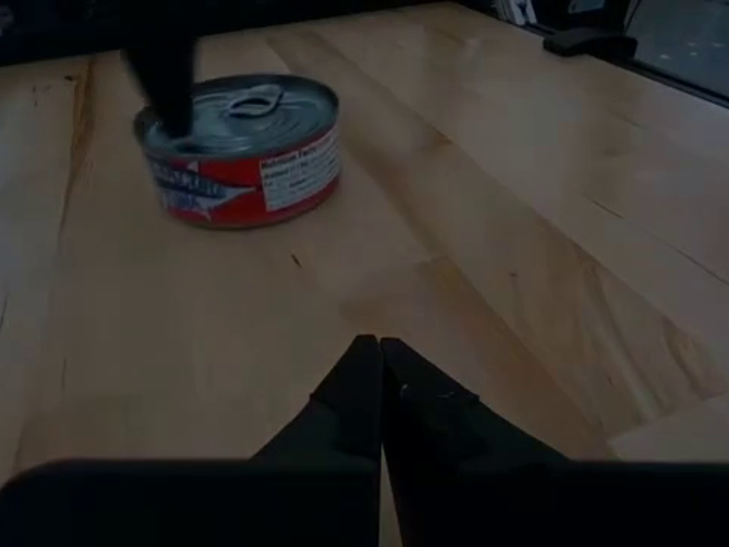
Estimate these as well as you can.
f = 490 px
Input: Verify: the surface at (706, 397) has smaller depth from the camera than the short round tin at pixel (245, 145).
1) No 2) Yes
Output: 2) Yes
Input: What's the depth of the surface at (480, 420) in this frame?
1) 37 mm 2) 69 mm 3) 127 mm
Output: 2) 69 mm
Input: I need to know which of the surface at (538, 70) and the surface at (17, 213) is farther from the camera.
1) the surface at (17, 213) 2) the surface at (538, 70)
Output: 2) the surface at (538, 70)
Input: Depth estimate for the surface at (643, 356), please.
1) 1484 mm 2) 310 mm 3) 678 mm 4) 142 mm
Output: 4) 142 mm
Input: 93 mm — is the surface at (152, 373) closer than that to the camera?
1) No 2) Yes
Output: 1) No
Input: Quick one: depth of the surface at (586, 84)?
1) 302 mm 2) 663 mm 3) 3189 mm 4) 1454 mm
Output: 1) 302 mm
